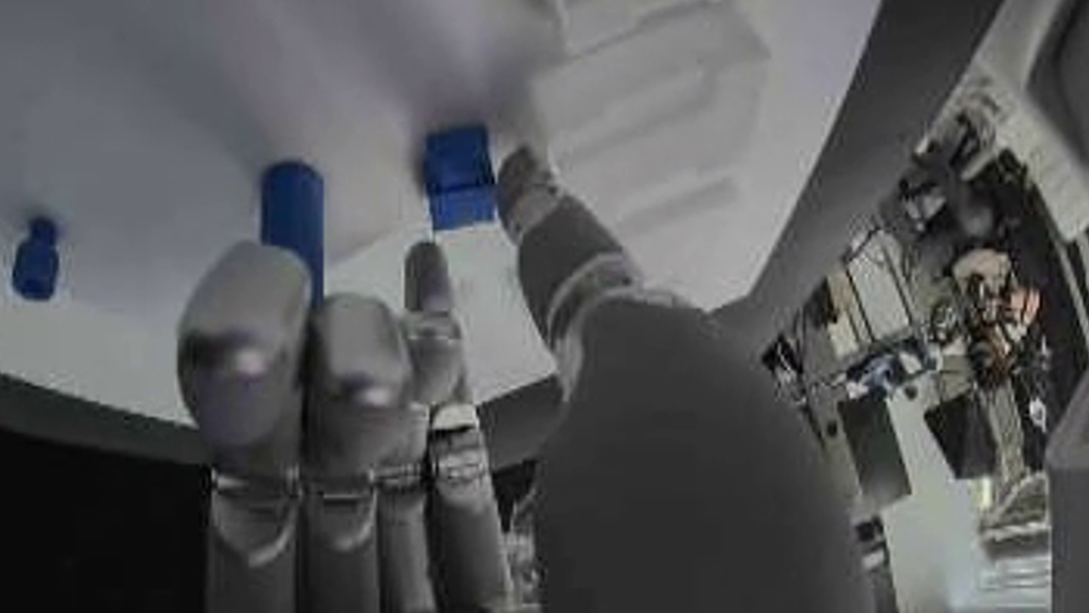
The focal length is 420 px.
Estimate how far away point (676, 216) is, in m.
0.18
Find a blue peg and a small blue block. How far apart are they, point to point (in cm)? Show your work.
Blue peg: pixel (290, 197), depth: about 9.0 cm
Small blue block: pixel (462, 175), depth: about 10.8 cm
Offset across the image: about 4.1 cm
Depth offset = 10.8 - 9.0 = 1.8 cm
Total distance = sqrt(offset across the image^2 + depth offset^2) = sqrt(4.1^2 + 1.8^2) = 4.5 cm
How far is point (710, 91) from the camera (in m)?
0.12
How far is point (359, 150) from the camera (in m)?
0.11
